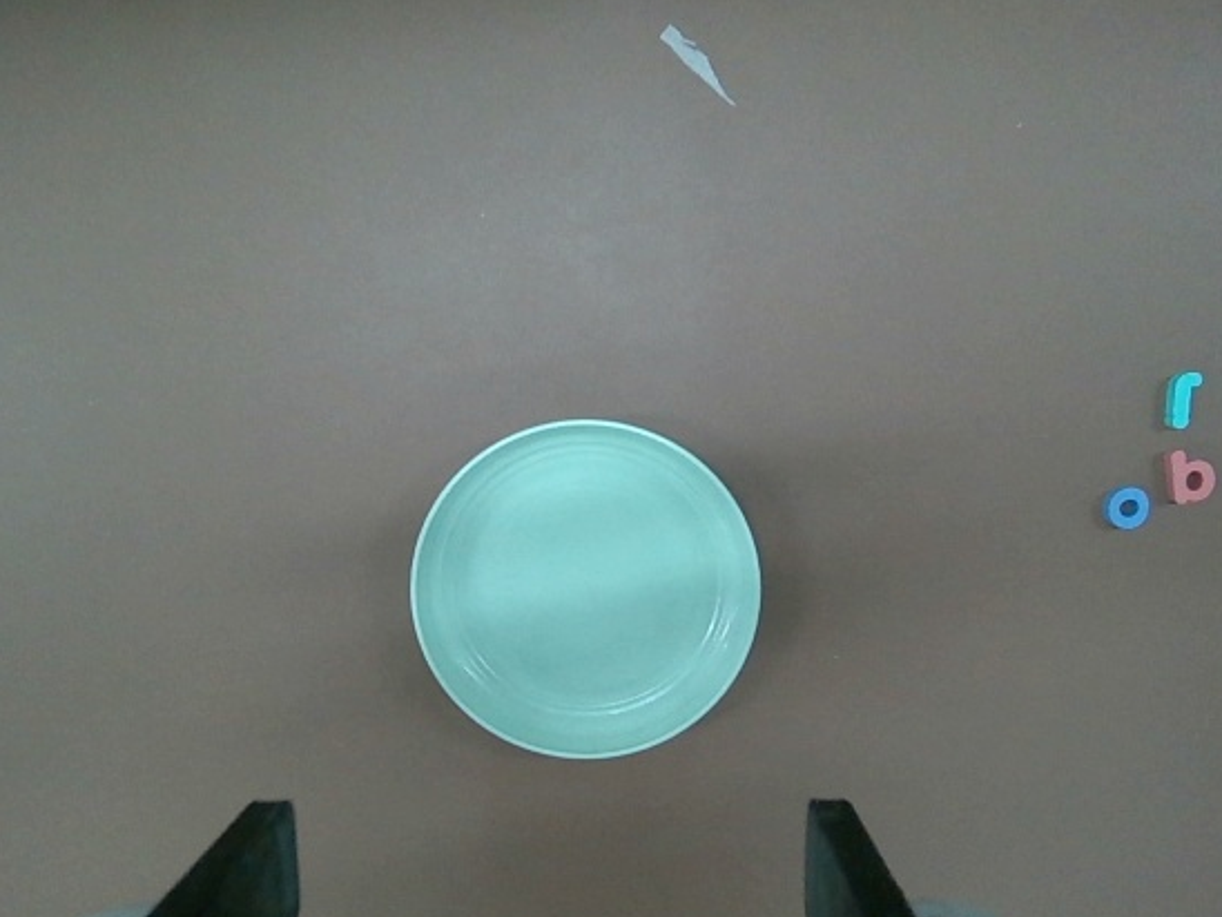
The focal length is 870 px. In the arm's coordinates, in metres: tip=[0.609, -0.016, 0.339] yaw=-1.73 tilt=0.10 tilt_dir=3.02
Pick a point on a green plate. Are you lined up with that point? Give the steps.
Green plate: pixel (585, 592)
Where the gripper would land: (589, 490)
Offset right in the picture ≈ -0.003 m
Offset up in the picture ≈ -0.060 m
Picture right, in the arm's axes = (cos(yaw), sin(yaw)) = (cos(-1.73), sin(-1.73)) = (-0.159, -0.987)
Picture up, in the arm's axes = (-sin(yaw), cos(yaw)) = (0.987, -0.159)
Move = offset right × picture right + offset up × picture up = -0.003 × (-0.159, -0.987) + (-0.060) × (0.987, -0.159) = (-0.059, 0.013) m
Goal = tip + move = (0.609, -0.016) + (-0.059, 0.013) = (0.550, -0.003) m
Length of the move = √((-0.059)² + 0.013²) = 0.060 m
Lined up (within 0.02 m)? 0.060 ≥ 0.02, so no
